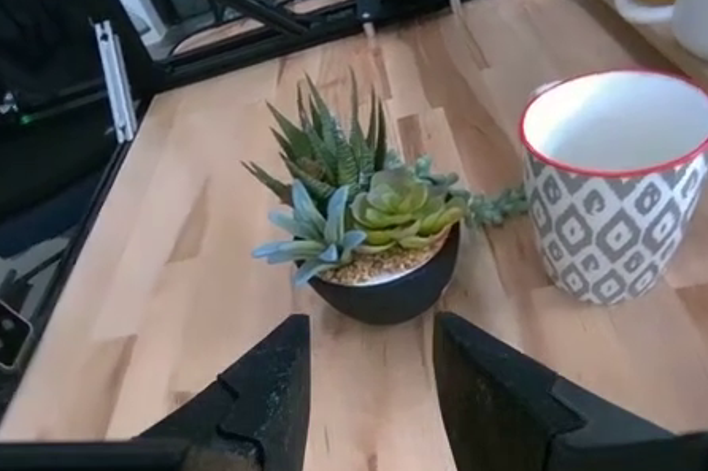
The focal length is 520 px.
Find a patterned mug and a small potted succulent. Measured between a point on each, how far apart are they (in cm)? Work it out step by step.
Patterned mug: pixel (623, 127), depth ≈ 27.3 cm
Small potted succulent: pixel (378, 211), depth ≈ 28.6 cm
Gap in the image plane ≈ 13.6 cm
Depth gap = 28.6 - 27.3 = 1.3 cm
Distance = sqrt(gap in the image plane^2 + depth gap^2) = sqrt(13.6^2 + 1.3^2) = 13.7 cm
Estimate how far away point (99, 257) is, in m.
0.475
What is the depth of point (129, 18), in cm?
65.3
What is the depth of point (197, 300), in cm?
39.5
